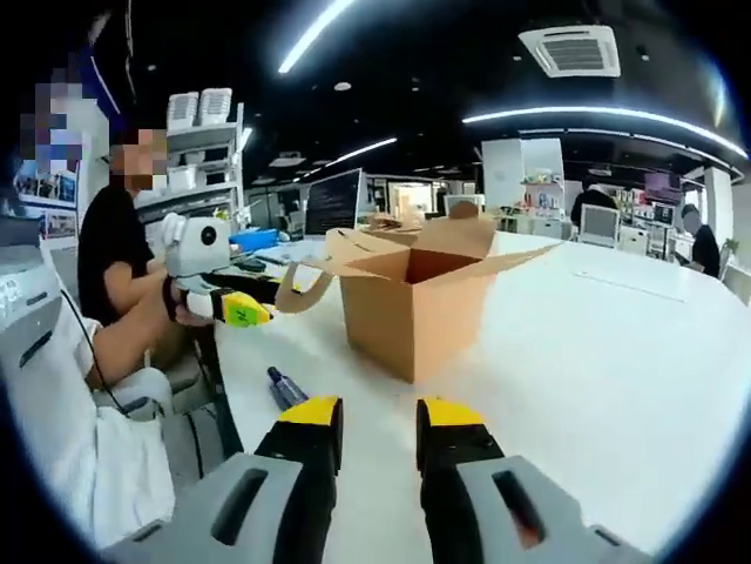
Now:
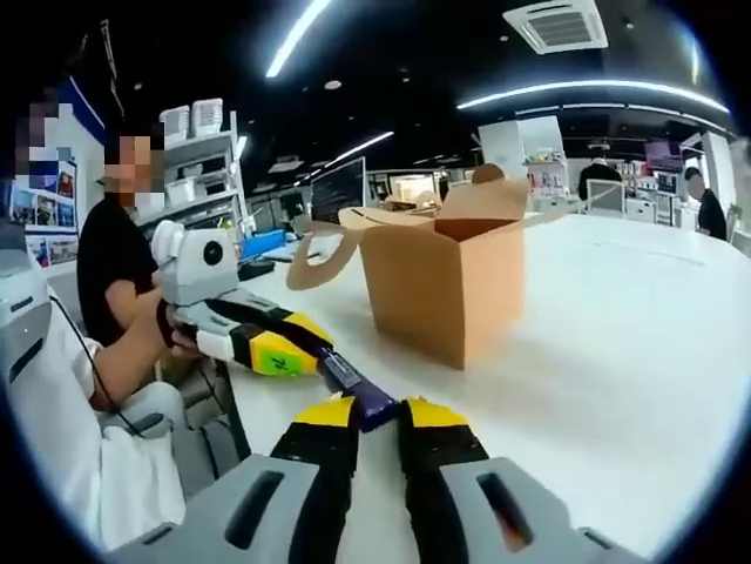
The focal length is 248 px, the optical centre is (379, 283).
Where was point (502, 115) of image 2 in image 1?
[506, 133]
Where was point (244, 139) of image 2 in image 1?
[249, 131]
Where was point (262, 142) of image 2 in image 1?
[266, 136]
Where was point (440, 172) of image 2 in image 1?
[439, 182]
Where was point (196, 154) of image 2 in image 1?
[200, 142]
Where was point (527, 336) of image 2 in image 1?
[476, 362]
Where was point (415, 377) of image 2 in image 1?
[375, 386]
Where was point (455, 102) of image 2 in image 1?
[461, 116]
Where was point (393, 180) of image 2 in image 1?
[392, 186]
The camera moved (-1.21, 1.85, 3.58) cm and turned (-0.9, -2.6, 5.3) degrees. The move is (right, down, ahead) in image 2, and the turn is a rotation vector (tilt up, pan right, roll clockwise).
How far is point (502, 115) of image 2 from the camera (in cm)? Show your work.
Same point in image 1: (506, 133)
Lens distortion: too large to triangulate
Estimated depth ≈ 390.1 cm
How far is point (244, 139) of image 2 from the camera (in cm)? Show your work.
Same point in image 1: (249, 131)
Lens distortion: too large to triangulate
Estimated depth ≈ 329.2 cm
